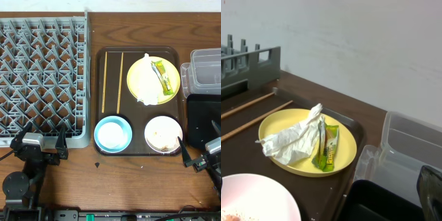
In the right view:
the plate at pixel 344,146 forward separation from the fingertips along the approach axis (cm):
24.5
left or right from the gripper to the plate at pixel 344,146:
right
